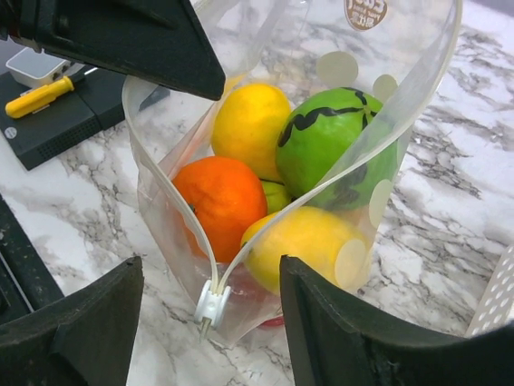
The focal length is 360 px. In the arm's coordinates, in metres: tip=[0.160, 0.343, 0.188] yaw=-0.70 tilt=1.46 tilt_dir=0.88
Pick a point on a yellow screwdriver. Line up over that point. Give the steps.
Yellow screwdriver: at (43, 95)
Where the gripper would land: (231, 360)
Error right in the image ~ -0.218 m
Error up in the image ~ 0.292 m
Image right, in the arm's axes = (cos(yaw), sin(yaw)) = (cos(-0.70), sin(-0.70)) = (0.765, -0.644)
Image up, in the arm's axes = (-sin(yaw), cos(yaw)) = (0.644, 0.765)
Move = error right * image right + error up * image up = -0.218 * (0.765, -0.644) + 0.292 * (0.644, 0.765) = (0.021, 0.364) m
Target = tip + move = (0.160, 0.343) + (0.021, 0.364) = (0.181, 0.707) m
Length of the move = sqrt(0.021**2 + 0.364**2) = 0.365 m
Lined up already (within 0.02 m)? 0.365 >= 0.02, so no
